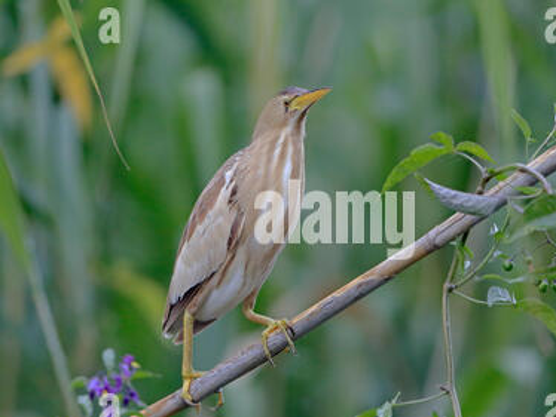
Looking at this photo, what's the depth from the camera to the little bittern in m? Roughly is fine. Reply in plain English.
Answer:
The range from the camera to the little bittern is 1.4 meters.
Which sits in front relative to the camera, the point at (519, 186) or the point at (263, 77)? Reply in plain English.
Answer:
Of the point at (519, 186) and the point at (263, 77), nearest the camera position is the point at (519, 186).
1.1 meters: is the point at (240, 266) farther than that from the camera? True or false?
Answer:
true
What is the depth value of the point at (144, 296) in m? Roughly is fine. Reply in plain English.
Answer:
The point at (144, 296) is at a depth of 1.9 meters.
